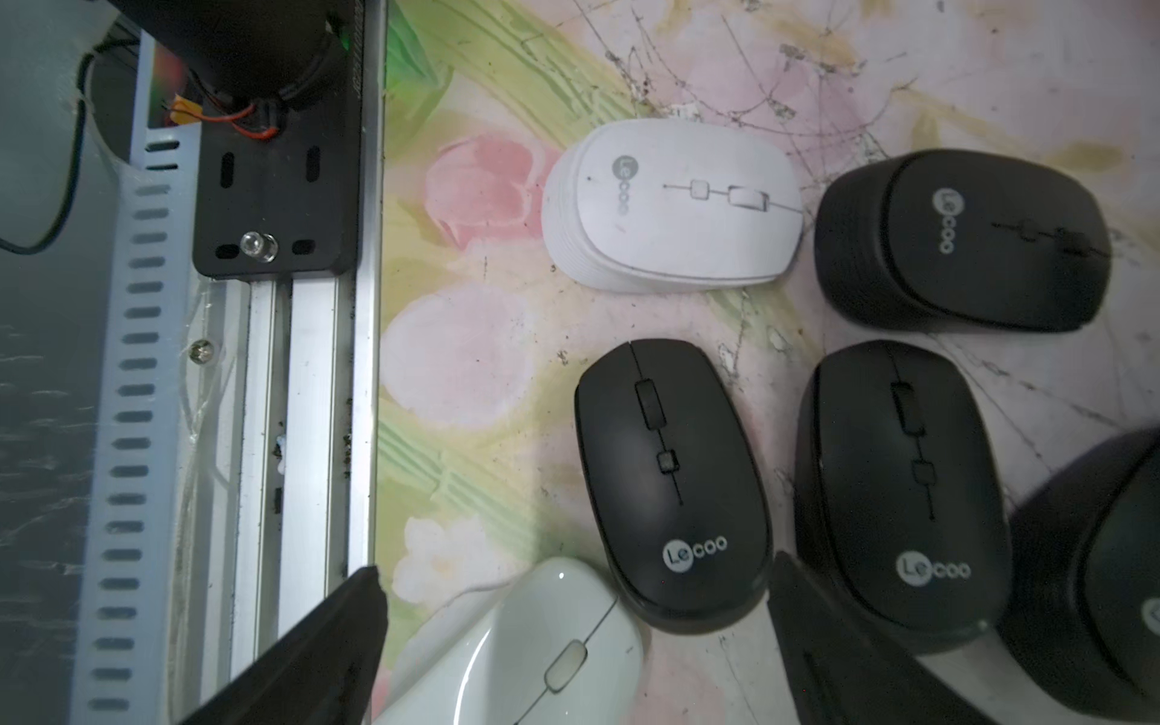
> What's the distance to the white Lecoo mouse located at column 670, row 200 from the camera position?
approximately 0.14 m
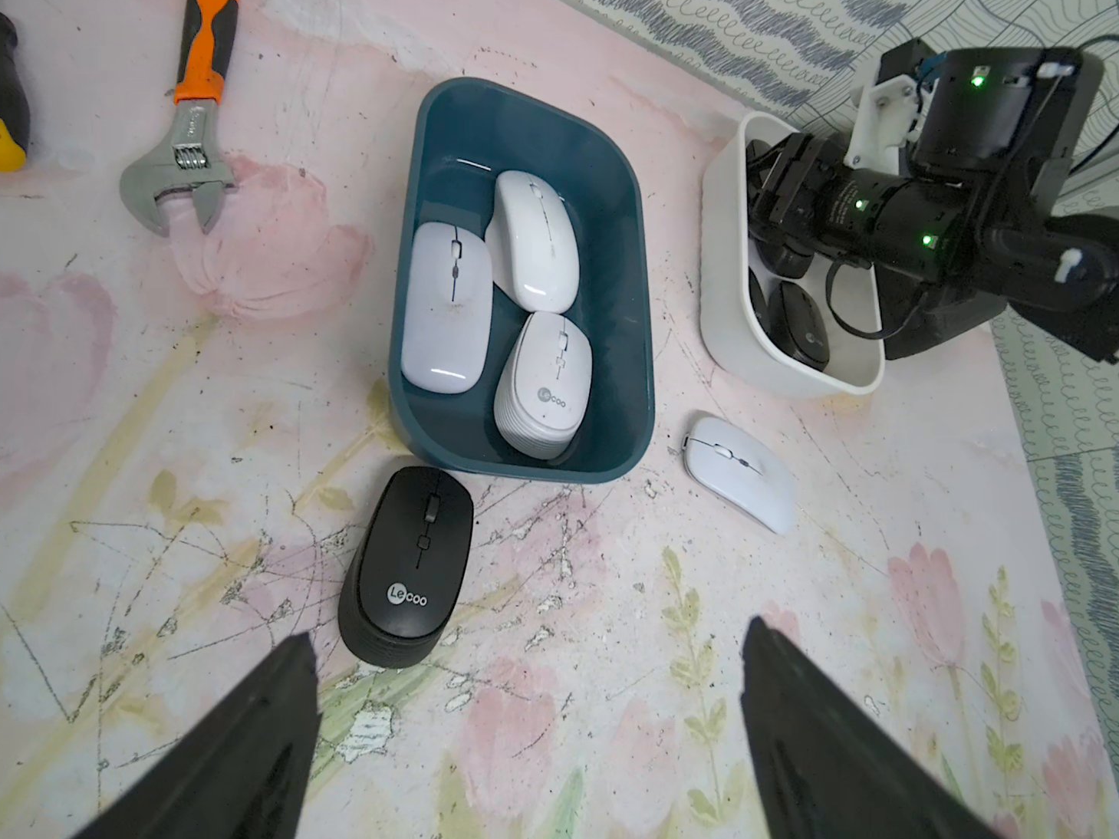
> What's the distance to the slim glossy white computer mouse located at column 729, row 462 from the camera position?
approximately 0.39 m
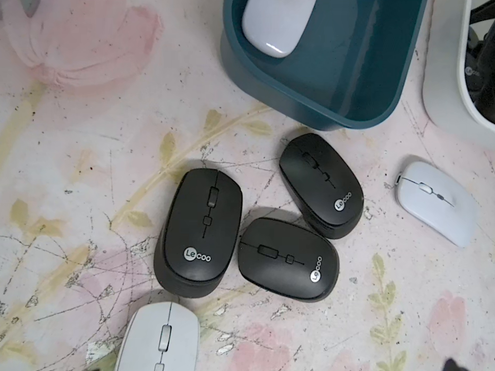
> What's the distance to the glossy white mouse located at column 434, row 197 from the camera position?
approximately 0.37 m
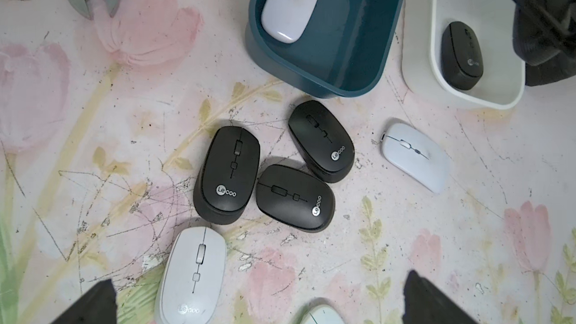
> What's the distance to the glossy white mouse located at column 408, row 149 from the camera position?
approximately 0.39 m
